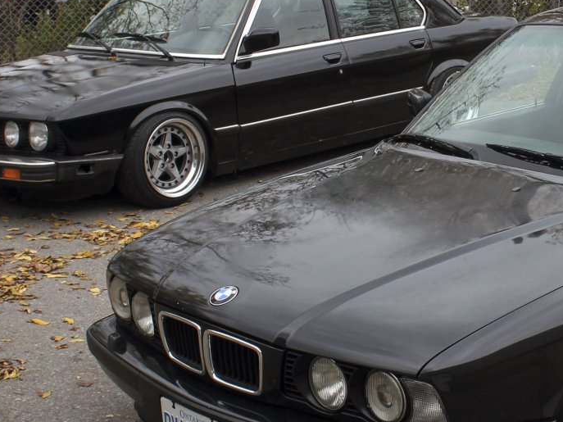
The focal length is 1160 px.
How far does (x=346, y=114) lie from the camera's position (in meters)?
8.46

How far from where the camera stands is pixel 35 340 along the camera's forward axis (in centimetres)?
548

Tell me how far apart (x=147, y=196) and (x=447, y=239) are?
13.5 ft

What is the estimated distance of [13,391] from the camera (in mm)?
4911

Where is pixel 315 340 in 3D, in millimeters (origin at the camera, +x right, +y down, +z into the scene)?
(101, 364, 3310)

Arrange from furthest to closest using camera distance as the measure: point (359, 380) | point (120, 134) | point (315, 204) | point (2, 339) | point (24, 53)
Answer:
point (24, 53) > point (120, 134) > point (2, 339) > point (315, 204) > point (359, 380)

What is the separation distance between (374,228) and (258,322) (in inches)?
25.0

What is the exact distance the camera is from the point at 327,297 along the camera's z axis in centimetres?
347

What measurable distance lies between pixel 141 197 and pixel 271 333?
169 inches

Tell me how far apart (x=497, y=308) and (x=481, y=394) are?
0.26 meters

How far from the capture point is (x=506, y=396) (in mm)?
3199

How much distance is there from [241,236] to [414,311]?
92 cm

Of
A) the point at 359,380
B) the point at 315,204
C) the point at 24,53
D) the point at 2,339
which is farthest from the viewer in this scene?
the point at 24,53

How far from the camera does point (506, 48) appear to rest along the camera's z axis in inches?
197

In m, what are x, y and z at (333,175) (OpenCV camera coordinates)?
(0.21, -0.14, 4.59)

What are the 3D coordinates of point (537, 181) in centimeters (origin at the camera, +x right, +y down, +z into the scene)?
(93, -11, 413)

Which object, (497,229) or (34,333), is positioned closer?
(497,229)

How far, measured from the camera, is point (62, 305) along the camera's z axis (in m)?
5.95

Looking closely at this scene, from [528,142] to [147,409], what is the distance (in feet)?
5.66

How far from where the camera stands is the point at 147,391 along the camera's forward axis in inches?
152

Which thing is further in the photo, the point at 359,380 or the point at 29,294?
the point at 29,294

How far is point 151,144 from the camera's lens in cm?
759

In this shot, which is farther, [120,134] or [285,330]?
[120,134]
